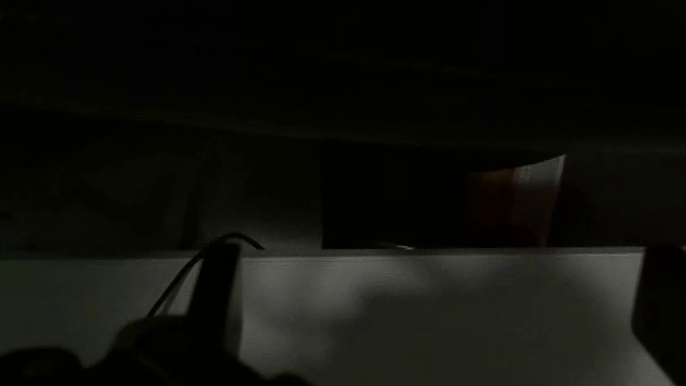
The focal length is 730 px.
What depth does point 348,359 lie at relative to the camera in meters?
0.486

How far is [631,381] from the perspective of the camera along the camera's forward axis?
1.882ft

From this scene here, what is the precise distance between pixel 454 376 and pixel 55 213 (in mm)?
402

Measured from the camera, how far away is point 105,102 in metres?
0.157

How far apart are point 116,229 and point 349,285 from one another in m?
0.322

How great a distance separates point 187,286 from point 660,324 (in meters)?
0.341

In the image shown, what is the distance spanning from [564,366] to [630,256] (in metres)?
0.093

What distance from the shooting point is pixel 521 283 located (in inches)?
20.13

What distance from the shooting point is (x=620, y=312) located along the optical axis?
0.550 metres

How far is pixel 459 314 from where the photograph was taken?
503 mm

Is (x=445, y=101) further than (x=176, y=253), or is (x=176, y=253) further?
(x=176, y=253)

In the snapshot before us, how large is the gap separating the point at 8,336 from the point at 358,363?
0.220m

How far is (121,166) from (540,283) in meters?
0.425

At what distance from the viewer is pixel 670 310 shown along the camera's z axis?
0.151 m

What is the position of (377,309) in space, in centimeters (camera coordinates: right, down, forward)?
(2.2, 7.6, 48.1)

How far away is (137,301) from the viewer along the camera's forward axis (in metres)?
0.441

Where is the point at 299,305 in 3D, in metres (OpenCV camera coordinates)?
(-0.028, 0.071, 0.463)

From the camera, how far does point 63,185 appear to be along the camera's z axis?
69.4 cm

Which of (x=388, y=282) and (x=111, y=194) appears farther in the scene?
(x=111, y=194)

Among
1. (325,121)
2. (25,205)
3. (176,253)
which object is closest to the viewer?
(325,121)

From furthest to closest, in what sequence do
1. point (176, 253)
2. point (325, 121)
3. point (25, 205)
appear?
1. point (25, 205)
2. point (176, 253)
3. point (325, 121)

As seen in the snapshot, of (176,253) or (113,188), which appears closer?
(176,253)

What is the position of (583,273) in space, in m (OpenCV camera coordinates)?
(0.168, 0.057, 0.527)
